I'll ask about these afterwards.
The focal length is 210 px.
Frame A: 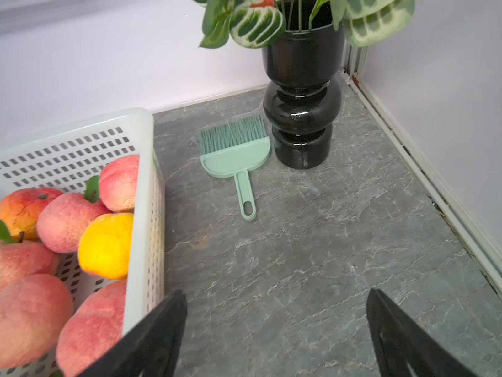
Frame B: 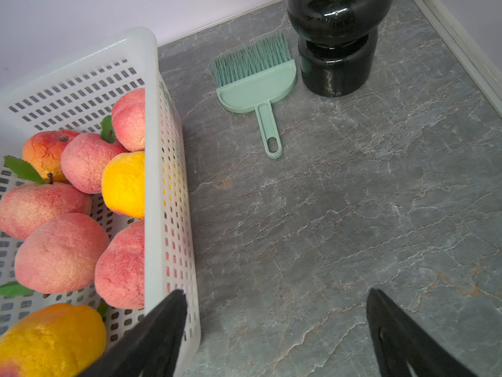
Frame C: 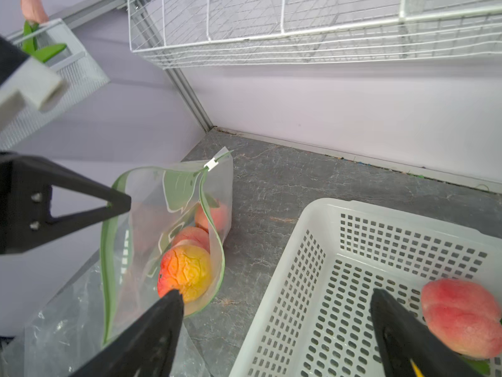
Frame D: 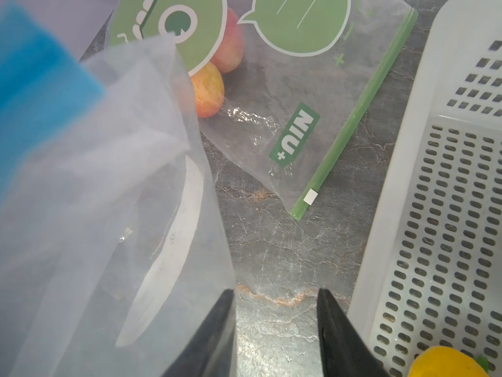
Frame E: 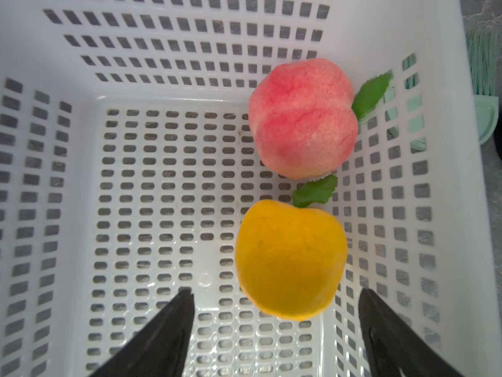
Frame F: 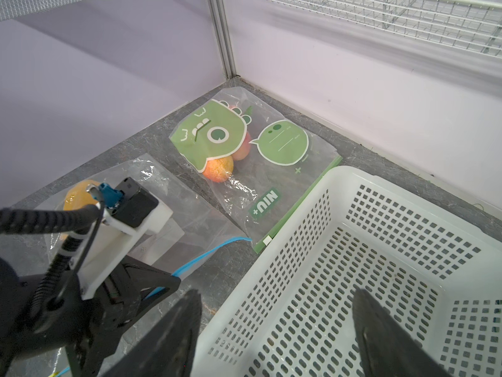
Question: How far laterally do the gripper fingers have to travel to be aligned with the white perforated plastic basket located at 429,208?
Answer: right 208 millimeters

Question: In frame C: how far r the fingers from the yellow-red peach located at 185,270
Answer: approx. 195 millimeters

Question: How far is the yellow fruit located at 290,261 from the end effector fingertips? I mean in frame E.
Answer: approx. 23 millimeters

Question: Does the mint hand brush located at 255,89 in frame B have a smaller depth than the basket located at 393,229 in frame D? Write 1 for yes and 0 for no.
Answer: 0

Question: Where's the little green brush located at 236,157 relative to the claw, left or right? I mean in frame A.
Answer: left

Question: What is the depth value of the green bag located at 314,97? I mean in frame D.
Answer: approx. 230 millimeters

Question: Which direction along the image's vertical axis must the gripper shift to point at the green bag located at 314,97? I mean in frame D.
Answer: up

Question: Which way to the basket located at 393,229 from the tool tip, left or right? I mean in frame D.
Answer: right

